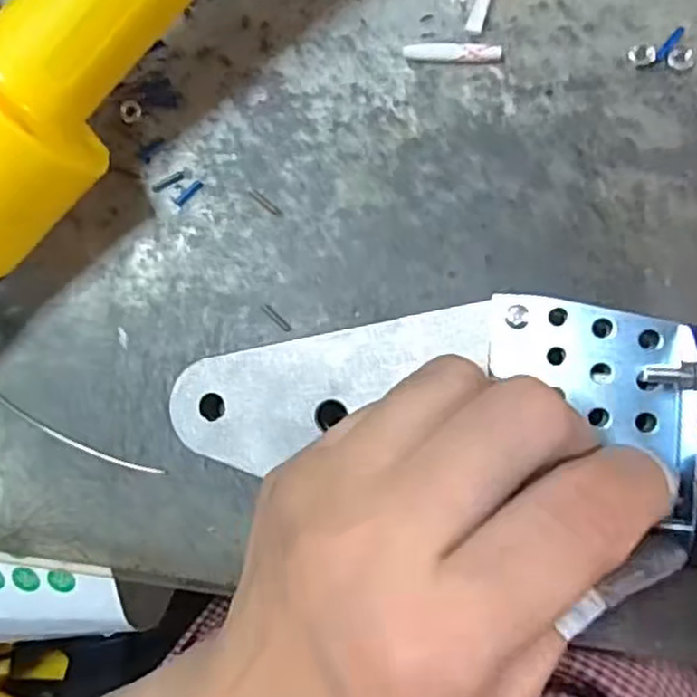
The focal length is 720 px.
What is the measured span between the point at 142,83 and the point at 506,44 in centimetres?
11.3

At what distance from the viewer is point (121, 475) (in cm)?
22.5

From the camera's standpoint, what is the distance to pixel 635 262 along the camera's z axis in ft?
0.69

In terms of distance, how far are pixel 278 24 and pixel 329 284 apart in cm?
8.3

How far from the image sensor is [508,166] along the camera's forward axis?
0.699 ft

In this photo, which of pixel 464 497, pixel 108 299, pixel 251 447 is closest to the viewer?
pixel 464 497

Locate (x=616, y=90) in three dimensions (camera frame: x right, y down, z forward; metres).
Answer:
(0.077, -0.074, 0.211)

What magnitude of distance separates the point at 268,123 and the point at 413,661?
161mm

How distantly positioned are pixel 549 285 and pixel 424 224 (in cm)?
4.0

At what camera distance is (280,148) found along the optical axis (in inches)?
8.70

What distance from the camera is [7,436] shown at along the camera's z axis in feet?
0.75

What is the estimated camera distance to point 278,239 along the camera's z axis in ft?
0.72

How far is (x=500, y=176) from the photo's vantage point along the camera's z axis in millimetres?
213

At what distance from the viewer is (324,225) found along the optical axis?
219 millimetres

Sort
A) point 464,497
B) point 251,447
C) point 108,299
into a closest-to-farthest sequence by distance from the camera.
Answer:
1. point 464,497
2. point 251,447
3. point 108,299

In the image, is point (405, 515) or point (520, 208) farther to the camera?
point (520, 208)

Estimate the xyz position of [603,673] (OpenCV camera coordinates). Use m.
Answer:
(0.101, 0.129, 0.292)

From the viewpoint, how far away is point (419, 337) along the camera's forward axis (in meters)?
0.19

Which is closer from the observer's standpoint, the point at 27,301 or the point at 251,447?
the point at 251,447

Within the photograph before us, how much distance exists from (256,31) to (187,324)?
9.4 cm

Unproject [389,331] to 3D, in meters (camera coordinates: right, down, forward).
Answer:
(0.011, -0.004, 0.194)

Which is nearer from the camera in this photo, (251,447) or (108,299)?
(251,447)

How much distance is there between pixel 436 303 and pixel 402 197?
1.32 inches
